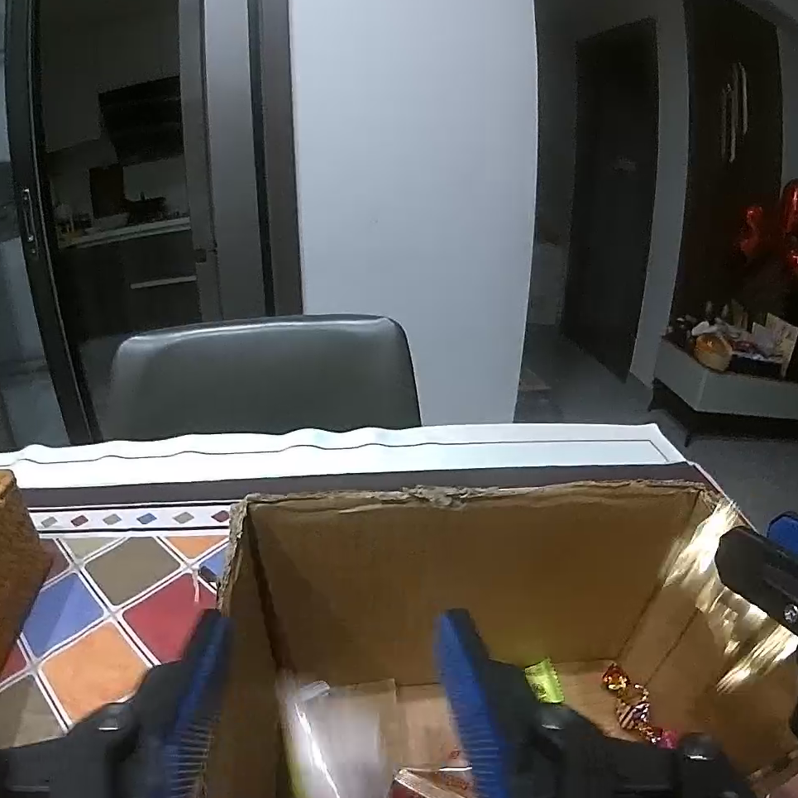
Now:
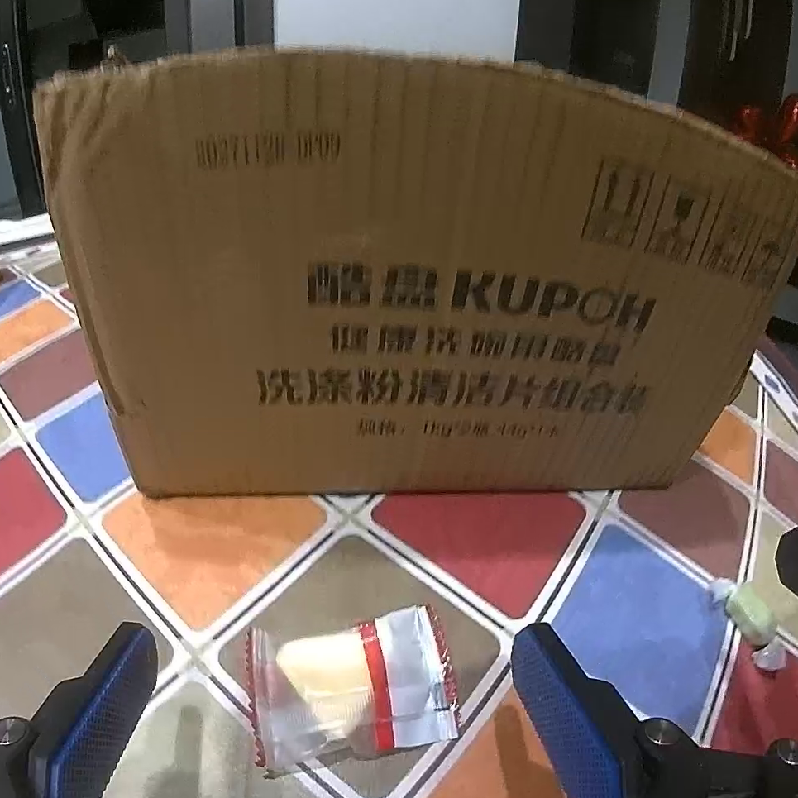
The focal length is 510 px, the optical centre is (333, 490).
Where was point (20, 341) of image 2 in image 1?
[97, 693]
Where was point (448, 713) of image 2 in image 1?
out of view
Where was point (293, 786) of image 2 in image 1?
out of view
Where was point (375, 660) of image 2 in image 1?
out of view
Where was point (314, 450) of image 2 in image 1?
out of view
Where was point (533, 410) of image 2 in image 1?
out of view
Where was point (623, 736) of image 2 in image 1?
on the gripper
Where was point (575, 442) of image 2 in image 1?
out of view
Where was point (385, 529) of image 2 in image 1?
out of view
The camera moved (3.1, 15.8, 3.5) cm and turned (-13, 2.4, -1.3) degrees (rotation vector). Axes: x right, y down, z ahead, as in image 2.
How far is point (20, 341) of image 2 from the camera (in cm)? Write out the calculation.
In image 1: (97, 693)
Lens distortion: too large to triangulate
Depth ~ 27.7 cm
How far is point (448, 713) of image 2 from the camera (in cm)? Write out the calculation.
In image 1: out of view, so can't triangulate
Depth ~ 13.7 cm
